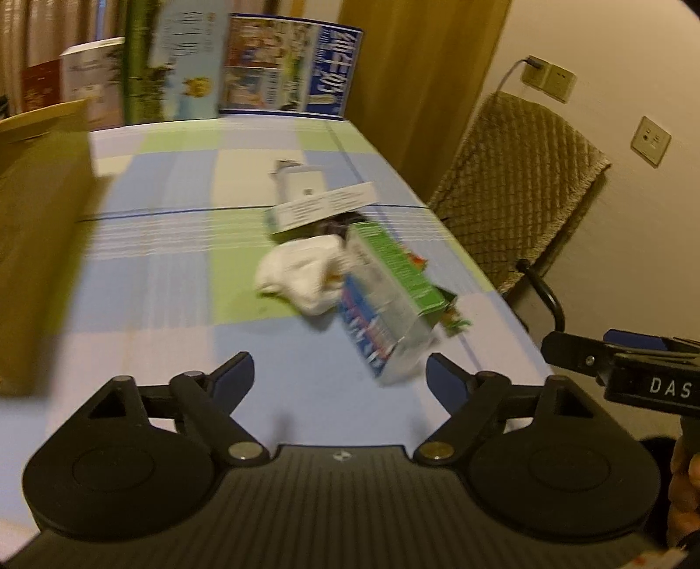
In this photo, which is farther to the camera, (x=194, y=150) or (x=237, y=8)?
(x=237, y=8)

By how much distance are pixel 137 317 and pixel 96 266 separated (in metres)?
0.09

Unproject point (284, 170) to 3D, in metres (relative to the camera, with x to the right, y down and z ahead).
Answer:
(-0.067, -0.122, 0.358)

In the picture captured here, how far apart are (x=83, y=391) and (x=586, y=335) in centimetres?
95.6

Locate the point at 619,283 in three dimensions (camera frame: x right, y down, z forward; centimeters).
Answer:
(65.4, 1.5, 56.3)

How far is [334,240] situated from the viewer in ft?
0.94

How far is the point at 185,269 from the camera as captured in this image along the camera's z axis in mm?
294

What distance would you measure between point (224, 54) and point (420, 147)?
0.67 m

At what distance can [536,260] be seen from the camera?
694 mm

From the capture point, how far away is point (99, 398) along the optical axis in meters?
0.07

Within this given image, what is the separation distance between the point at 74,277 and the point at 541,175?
900mm

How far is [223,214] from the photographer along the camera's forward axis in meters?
0.37

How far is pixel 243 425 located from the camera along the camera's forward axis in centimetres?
20.2

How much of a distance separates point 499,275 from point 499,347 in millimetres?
564

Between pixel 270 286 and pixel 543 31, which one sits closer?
pixel 270 286

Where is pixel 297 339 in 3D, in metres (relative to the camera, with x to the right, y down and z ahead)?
(-0.037, 0.052, 0.267)

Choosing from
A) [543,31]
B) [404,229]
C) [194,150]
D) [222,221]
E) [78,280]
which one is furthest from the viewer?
[543,31]

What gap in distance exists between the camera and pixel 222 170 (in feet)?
1.44

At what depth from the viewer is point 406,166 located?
3.256 ft

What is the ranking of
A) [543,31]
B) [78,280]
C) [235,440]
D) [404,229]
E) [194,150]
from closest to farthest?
1. [235,440]
2. [78,280]
3. [404,229]
4. [194,150]
5. [543,31]

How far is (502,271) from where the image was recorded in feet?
2.60

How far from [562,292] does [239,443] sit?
89.7cm

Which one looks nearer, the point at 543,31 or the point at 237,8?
the point at 543,31
